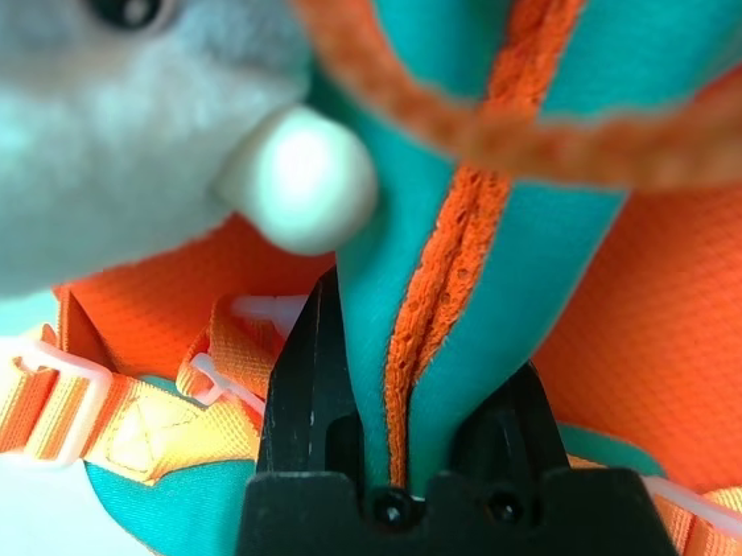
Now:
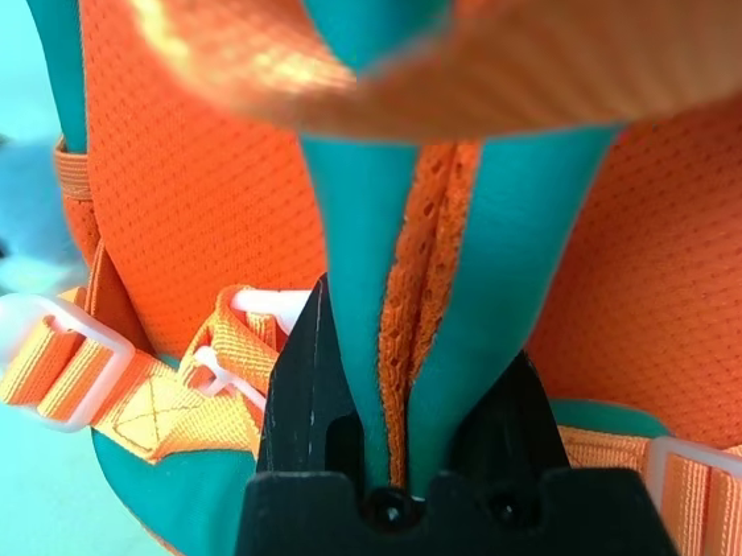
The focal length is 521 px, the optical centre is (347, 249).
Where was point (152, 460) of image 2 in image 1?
[149, 481]
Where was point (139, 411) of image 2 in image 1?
[130, 435]
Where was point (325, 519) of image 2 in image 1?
on the gripper
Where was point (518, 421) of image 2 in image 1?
on the gripper
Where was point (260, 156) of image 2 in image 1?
hidden
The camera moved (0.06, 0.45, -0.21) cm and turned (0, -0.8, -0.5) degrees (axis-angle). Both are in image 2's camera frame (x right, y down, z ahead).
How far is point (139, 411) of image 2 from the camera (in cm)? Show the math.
In image 1: (130, 435)
Lens distortion: small
With the camera's turn undone = (130, 435) rotated by (0, 0.8, 0.5) degrees = (137, 432)
Shift in y = 432 - 411 = 21 px
Pixels from centre = 432 - 249 = 183 px
Depth = (focal length * move down - pixels from centre * move ahead) / shift = (521 * 0.45 - 183 * (-0.21)) / 21 = (234.45 - (-38.43)) / 21 = 272.88 / 21 = 13.0 cm
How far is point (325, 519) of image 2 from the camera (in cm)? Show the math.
In image 1: it moves with the camera, so can't triangulate
Depth by eye ~ 5.9 cm
